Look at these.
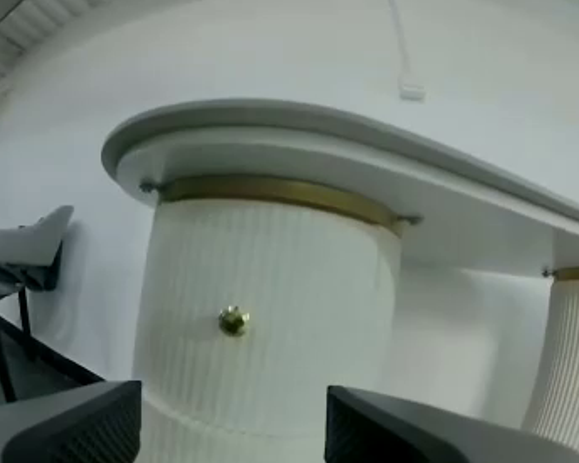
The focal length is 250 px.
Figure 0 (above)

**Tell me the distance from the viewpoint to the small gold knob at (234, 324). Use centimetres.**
19.6 cm

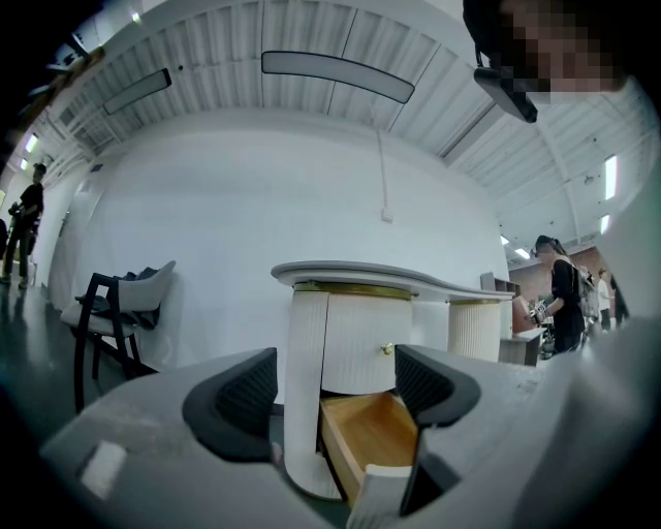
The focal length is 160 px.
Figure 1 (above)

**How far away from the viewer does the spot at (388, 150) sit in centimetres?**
126.2 cm

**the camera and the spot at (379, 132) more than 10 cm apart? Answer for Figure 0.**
yes

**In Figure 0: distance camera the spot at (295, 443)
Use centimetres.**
20.1 cm

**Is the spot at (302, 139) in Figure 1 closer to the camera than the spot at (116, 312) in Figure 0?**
no

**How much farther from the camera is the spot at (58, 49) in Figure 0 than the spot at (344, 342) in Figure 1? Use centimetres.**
94.1 cm

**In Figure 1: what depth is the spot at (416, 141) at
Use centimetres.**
139.5 cm

